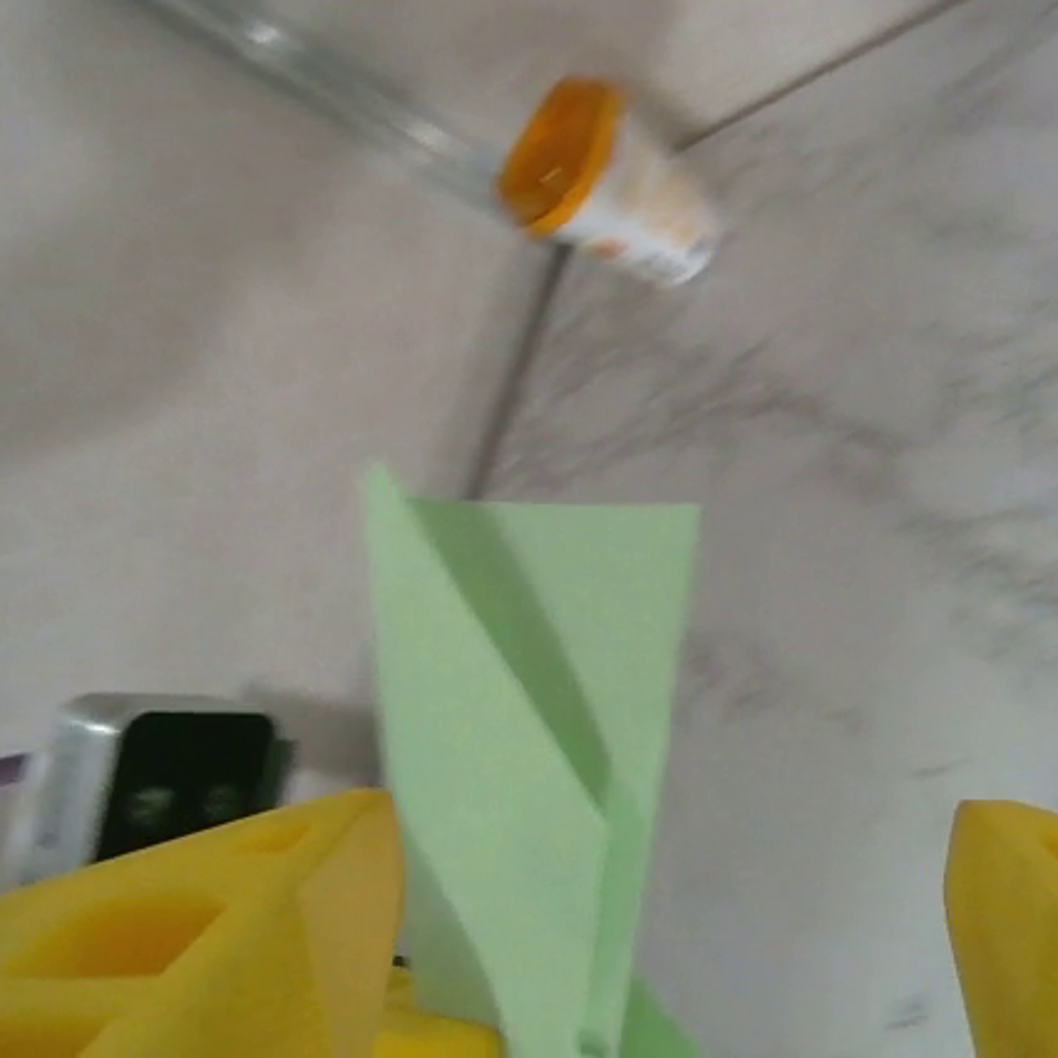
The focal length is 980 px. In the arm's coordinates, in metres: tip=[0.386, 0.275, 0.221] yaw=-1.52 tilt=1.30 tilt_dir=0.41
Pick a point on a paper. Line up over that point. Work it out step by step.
Paper: at (530, 622)
Going straight down, the gripper lands: right of the image
Offset right in the image ≈ -0.077 m
Offset up in the image ≈ 0.069 m
Image right, in the arm's axes = (cos(yaw), sin(yaw)) = (cos(-1.52), sin(-1.52)) = (0.051, -0.999)
Image up, in the arm's axes = (-sin(yaw), cos(yaw)) = (0.999, 0.051)
Move = offset right × image right + offset up × image up = -0.077 × (0.051, -0.999) + 0.069 × (0.999, 0.051) = (0.065, 0.080) m
New position = tip + move = (0.386, 0.275) + (0.065, 0.080) = (0.451, 0.355) m
Length of the move = √(0.065² + 0.080²) = 0.103 m
Lined up before moving (within 0.02 m)? 0.103 ≥ 0.02, so no
